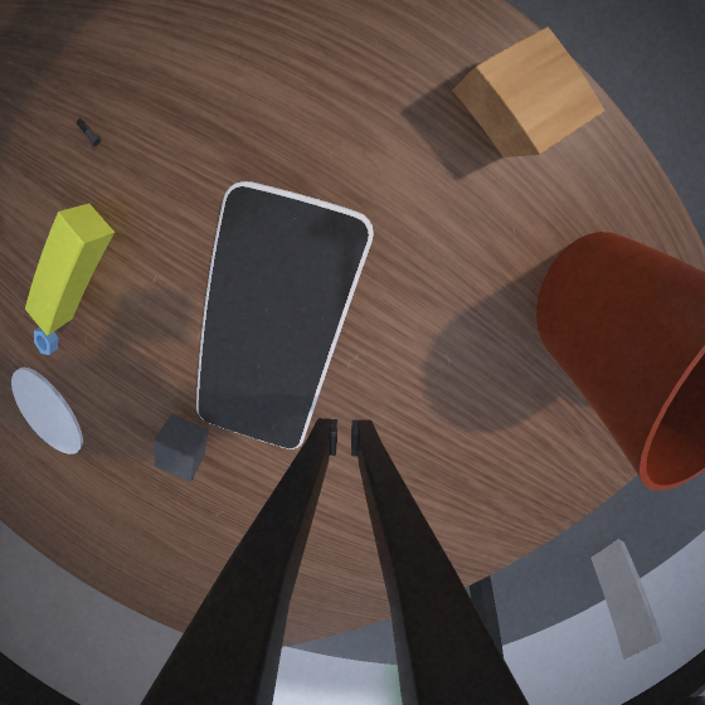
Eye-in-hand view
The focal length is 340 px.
(1) Distance of the nut at pixel (42,343) from camera < 12 centimeters? Yes or no?
Solution: No.
(2) Given the bolt at pixel (88,132) and the coaster at pixel (47,411), return the one farther from the camera.
Solution: coaster
(3) So which is further, the mug at pixel (632,349) or the block at pixel (180,447)?
Solution: block
(4) How far from the camera would you say the phone at pixel (275,309) is (centimeters)? Leave out the unit.
Solution: 16.2
